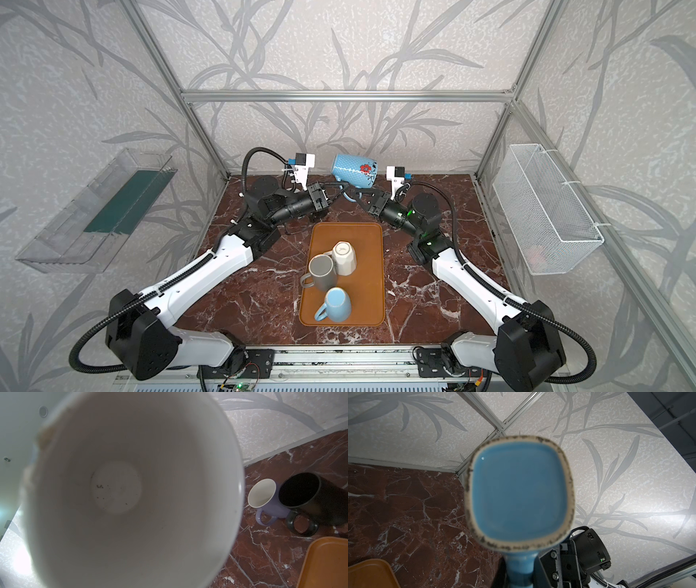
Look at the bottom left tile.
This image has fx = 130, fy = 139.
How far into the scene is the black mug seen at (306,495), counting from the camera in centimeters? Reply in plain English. The camera is 32.8 centimetres from the black mug seen at (306,495).
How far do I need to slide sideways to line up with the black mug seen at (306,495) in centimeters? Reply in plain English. Around 37.7 centimetres right.
